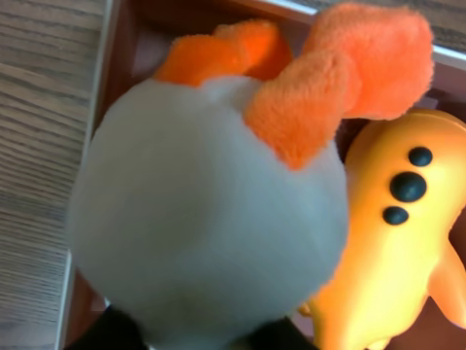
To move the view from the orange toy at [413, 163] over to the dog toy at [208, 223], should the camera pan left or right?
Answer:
left
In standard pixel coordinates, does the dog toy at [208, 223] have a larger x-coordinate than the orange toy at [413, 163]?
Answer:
no
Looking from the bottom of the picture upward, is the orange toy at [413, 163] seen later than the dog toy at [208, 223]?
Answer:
yes
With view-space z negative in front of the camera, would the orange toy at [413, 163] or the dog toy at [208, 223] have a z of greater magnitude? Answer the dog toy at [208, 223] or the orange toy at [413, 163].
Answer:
the orange toy
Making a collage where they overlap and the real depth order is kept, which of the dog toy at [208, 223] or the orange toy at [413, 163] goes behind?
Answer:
the orange toy
